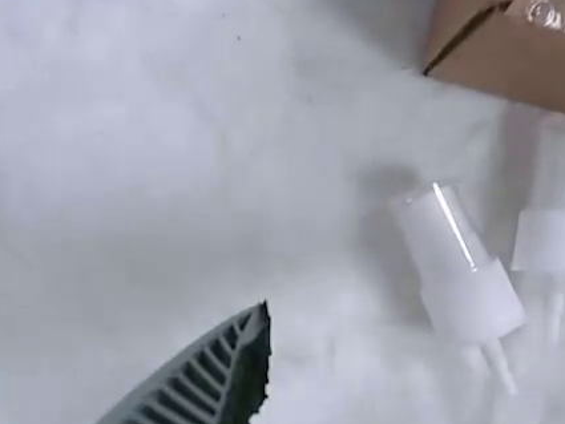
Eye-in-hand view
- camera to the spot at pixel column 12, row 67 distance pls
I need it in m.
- Estimated at 0.171 metres.
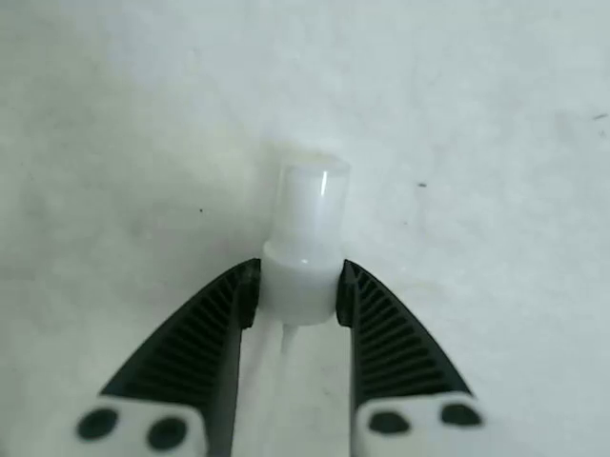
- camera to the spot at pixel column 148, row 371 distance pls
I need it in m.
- Estimated at 0.092 metres.
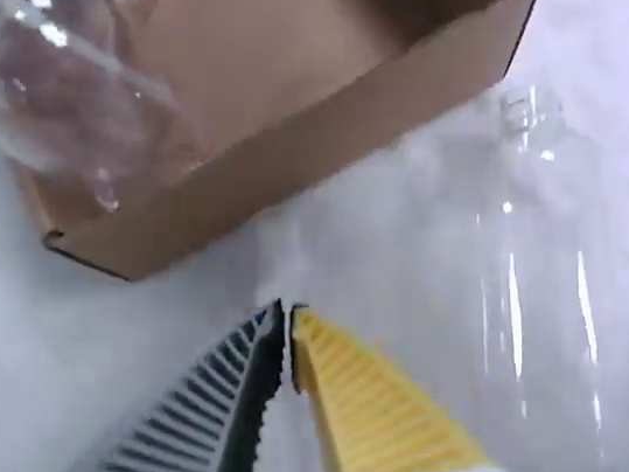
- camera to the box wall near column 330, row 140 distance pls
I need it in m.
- Estimated at 0.176 metres.
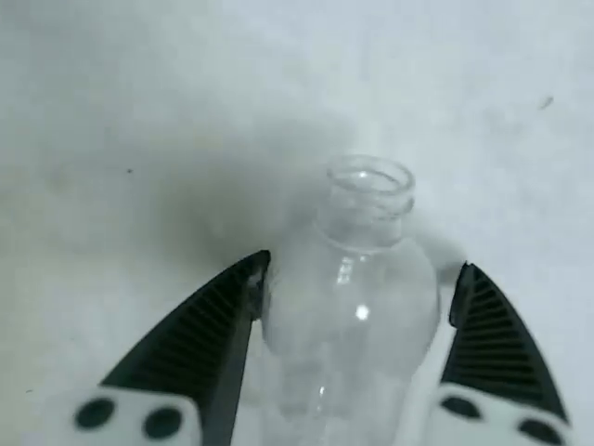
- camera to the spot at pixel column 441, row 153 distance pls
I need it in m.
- Estimated at 0.107 metres.
